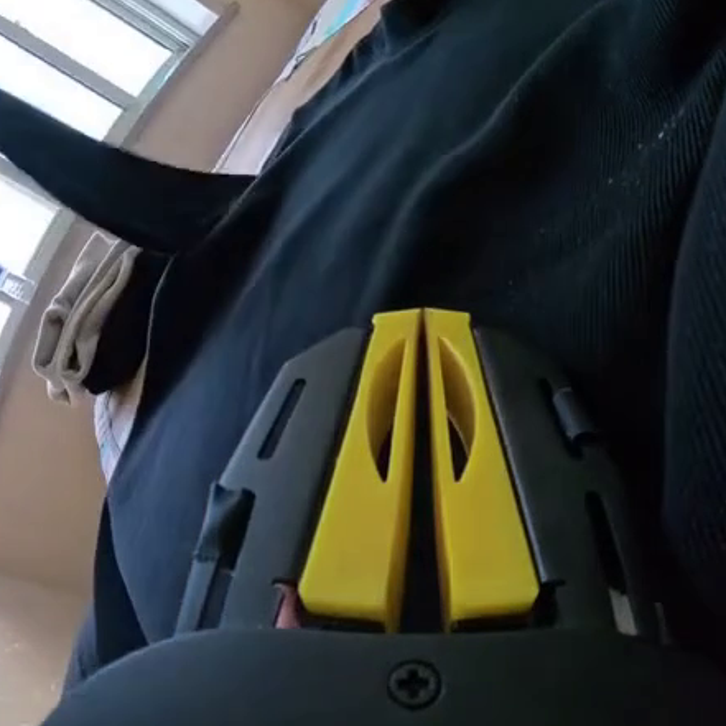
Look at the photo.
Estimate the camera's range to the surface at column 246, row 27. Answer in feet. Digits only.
5.1

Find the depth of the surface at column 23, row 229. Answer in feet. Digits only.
4.8

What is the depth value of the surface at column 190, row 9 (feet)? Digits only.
4.9

